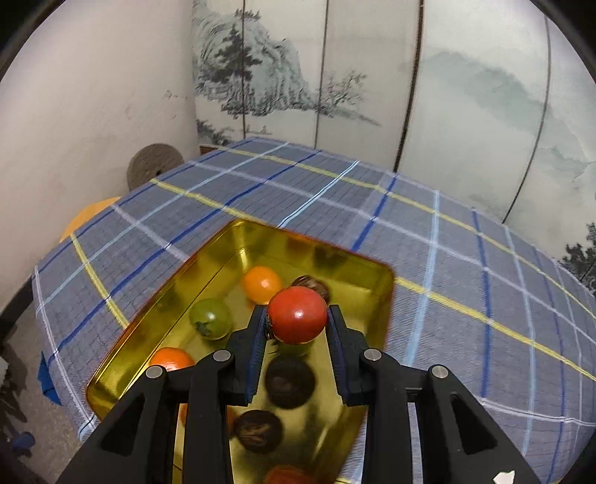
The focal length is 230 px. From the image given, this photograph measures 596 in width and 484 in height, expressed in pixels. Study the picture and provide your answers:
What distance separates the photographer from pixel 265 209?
0.347 m

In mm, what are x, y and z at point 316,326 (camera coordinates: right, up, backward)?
(10, -36, -108)

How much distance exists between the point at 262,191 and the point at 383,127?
0.657 meters

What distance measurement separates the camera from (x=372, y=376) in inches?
2.73

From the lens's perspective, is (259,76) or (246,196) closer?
(246,196)

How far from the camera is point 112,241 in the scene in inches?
10.94

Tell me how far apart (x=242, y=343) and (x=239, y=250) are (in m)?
0.188

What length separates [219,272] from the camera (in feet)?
0.805

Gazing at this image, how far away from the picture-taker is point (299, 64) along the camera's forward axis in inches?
34.14

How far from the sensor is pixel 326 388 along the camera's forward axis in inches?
6.51

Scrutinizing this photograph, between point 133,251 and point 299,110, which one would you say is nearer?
point 133,251

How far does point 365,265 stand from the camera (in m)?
0.218

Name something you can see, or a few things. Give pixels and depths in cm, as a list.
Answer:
- gold-lined tin (358, 266): 22.5 cm
- red tomato (297, 315): 10.5 cm

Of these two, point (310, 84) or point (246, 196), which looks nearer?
point (246, 196)

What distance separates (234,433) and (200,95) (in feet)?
5.989

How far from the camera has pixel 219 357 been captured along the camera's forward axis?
7.5cm

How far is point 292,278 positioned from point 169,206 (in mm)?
261

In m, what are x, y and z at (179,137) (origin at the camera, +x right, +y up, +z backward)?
(-0.896, 0.885, -1.435)
